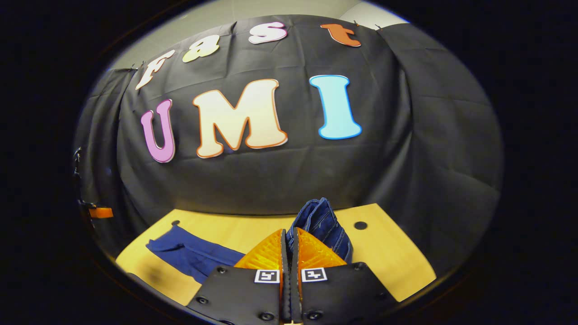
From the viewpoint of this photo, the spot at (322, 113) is 21.9 in away.
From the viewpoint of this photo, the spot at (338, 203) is 26.5 in away.
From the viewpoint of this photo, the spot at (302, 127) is 22.2 in away.
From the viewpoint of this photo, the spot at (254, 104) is 21.1 in away.
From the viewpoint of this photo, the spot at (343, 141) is 23.0 in away.
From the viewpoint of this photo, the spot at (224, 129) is 21.7 in away.
